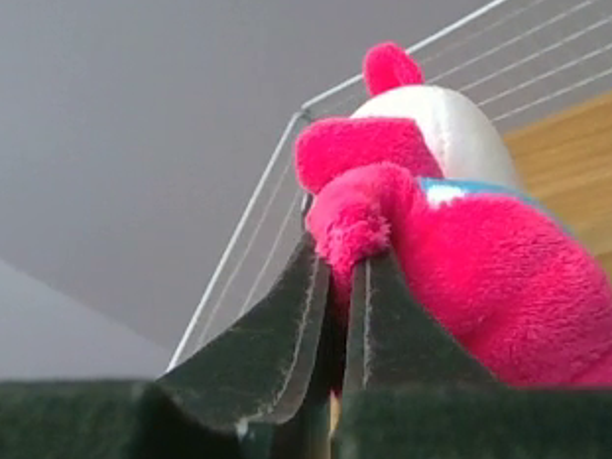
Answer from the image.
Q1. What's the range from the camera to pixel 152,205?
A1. 0.933 m, roughly.

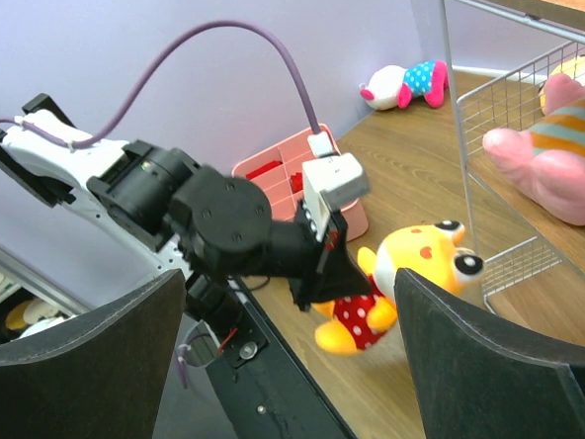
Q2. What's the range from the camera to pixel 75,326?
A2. 0.093 m, roughly.

